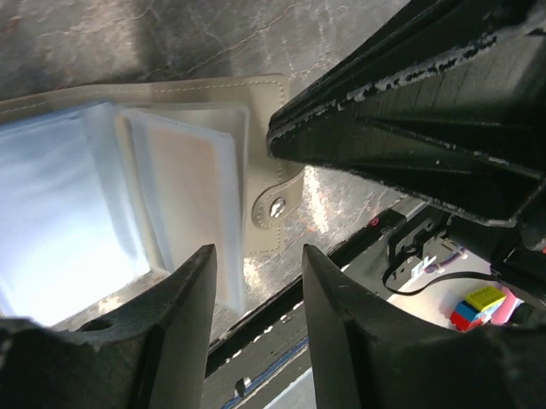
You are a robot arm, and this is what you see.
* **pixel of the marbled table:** x=66, y=38
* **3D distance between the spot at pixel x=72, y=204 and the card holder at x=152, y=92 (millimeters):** 58
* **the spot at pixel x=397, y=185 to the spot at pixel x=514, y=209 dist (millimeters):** 33
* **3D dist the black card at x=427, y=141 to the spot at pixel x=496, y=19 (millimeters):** Not visible.
